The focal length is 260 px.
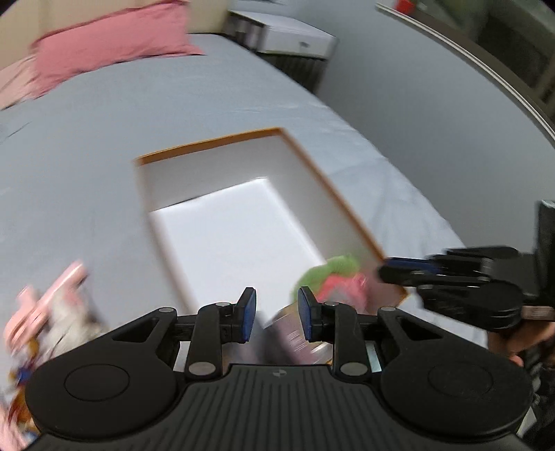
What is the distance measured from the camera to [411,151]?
1086 millimetres

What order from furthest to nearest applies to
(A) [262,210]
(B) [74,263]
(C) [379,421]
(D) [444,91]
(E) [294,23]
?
(E) [294,23] → (D) [444,91] → (A) [262,210] → (B) [74,263] → (C) [379,421]

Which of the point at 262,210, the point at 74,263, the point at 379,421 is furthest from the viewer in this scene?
the point at 262,210

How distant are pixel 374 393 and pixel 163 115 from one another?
583 millimetres

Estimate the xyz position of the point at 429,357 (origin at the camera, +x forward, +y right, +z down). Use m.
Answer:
(0.058, 0.042, 0.035)

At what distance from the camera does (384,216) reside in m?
0.466

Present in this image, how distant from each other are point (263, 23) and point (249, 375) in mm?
1168

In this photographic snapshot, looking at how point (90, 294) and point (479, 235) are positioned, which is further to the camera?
point (479, 235)

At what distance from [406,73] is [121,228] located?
4.096 ft

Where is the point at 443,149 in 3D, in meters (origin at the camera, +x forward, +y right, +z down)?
(0.964, 0.750, -0.401)

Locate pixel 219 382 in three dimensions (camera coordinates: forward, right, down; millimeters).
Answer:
(56, -15, 37)

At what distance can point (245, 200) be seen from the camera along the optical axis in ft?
1.282

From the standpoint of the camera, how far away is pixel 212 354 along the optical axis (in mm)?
67

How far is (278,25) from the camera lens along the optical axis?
2.683 ft

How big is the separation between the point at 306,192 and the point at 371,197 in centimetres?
19.4

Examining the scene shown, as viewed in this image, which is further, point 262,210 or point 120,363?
point 262,210

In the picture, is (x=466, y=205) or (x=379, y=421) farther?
(x=466, y=205)

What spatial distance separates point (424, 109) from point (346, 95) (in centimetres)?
42.0

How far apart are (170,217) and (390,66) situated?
119.2 centimetres

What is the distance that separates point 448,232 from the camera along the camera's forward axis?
51.2 centimetres

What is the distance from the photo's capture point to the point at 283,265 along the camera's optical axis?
0.347m

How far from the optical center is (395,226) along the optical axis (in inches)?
18.15

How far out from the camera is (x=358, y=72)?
1.056m
